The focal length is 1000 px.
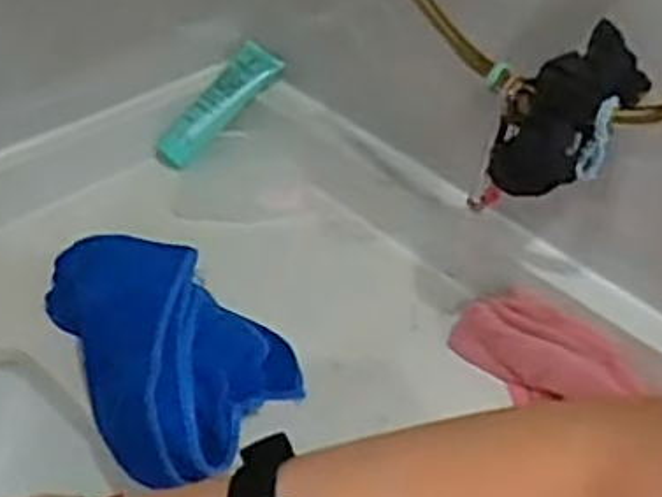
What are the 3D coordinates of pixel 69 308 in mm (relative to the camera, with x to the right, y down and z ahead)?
(-171, 39, 645)

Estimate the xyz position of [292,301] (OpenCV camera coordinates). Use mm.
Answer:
(-27, 37, 698)

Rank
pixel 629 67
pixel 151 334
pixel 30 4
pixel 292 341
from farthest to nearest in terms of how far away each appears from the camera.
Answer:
pixel 30 4 > pixel 292 341 > pixel 151 334 > pixel 629 67

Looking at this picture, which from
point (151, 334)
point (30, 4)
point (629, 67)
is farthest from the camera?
point (30, 4)

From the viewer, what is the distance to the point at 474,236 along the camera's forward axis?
72.2 centimetres

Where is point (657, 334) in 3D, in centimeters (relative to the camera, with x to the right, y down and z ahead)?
(21.0, 5.5, 64.8)

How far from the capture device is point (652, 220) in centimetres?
63.1

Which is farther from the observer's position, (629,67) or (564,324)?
(564,324)

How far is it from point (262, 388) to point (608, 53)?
282 millimetres

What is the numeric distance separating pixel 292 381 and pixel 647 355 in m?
0.23

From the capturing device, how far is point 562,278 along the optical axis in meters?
0.69

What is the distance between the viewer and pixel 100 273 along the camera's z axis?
63.9cm

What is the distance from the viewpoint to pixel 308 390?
2.136ft

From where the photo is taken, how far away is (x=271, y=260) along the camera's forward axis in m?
0.73

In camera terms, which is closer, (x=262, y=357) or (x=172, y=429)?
(x=172, y=429)

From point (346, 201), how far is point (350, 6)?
0.484 feet

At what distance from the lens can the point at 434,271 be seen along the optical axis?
745mm

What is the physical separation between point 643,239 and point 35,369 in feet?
1.32

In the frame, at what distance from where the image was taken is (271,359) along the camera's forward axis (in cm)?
64.3

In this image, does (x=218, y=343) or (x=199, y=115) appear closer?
(x=218, y=343)

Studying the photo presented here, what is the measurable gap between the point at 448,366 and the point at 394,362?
0.04 m

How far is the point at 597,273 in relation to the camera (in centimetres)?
68.1

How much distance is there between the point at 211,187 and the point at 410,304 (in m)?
0.19
